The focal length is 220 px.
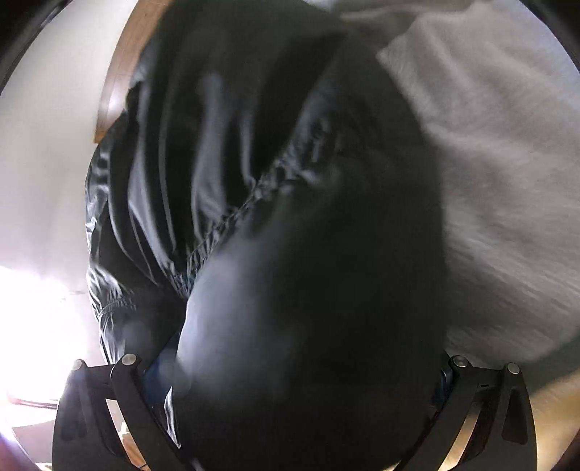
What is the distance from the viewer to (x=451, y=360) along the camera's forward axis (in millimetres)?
64
